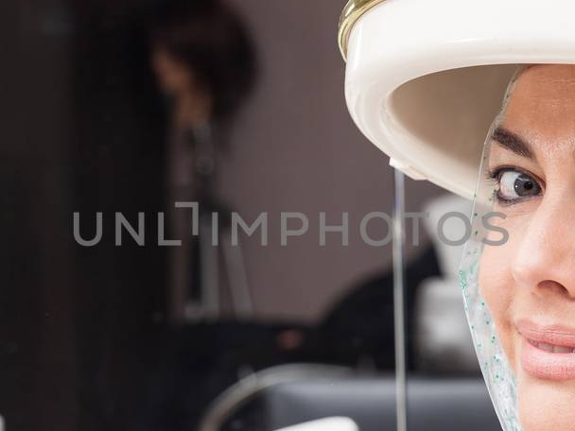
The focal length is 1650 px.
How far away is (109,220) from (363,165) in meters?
0.33

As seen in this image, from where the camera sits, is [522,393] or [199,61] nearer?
[522,393]

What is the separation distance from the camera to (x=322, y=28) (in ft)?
6.02

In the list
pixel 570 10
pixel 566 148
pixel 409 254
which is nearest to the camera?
pixel 570 10

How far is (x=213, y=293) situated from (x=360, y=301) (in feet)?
0.60

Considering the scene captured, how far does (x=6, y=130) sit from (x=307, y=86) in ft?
1.33

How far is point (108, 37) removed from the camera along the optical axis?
196 centimetres

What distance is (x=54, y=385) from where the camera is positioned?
2057mm

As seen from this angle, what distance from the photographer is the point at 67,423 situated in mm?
2047

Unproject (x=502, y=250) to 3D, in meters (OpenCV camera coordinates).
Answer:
(0.15, 0.02, 1.11)

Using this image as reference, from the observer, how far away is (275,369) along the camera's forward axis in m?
1.96

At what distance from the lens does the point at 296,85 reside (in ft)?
6.08

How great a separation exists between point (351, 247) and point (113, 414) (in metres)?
0.40

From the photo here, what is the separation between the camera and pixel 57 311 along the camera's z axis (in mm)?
2027

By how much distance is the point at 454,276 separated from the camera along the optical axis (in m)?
1.82

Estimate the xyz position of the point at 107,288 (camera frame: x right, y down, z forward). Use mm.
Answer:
(-218, 89, 1993)

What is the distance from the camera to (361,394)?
190cm

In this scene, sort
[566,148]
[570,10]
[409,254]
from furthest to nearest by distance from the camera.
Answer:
[409,254] → [566,148] → [570,10]

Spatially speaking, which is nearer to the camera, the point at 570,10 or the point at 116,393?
the point at 570,10

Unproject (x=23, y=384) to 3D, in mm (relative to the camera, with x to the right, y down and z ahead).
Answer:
(-330, 211, 2061)

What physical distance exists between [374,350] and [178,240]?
0.26 metres

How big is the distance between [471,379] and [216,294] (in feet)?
1.05

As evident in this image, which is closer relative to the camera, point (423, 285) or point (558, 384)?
point (558, 384)
